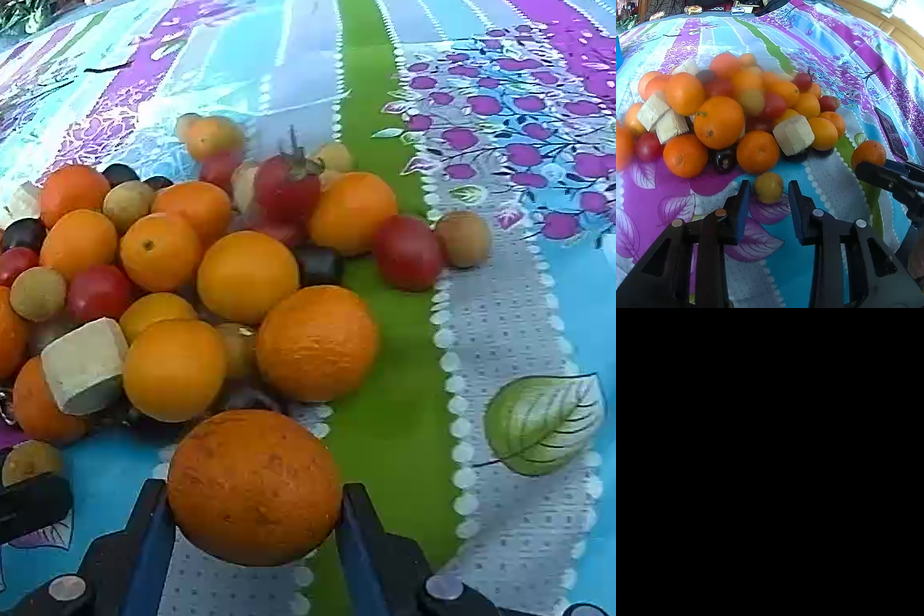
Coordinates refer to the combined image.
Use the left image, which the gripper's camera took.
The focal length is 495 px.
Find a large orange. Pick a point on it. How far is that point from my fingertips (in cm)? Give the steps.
Where the fingertips would meet: pixel (258, 505), depth: about 12.9 cm
Large orange: pixel (254, 487), depth: about 10.2 cm
Ahead = object depth - fingertip depth = 10.2 - 12.9 = -2.7 cm
Right of the fingertips: about -0.1 cm
Down from the fingertips: about -1.2 cm
Total distance = sqrt(ahead^2 + right^2 + down^2) = sqrt((-2.7)^2 + (-0.1)^2 + (-1.2)^2) = 3.0 cm
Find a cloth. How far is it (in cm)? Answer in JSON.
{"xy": [578, 559], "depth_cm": 10.7}
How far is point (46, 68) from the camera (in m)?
0.586
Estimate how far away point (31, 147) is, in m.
0.399
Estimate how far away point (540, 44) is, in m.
0.287
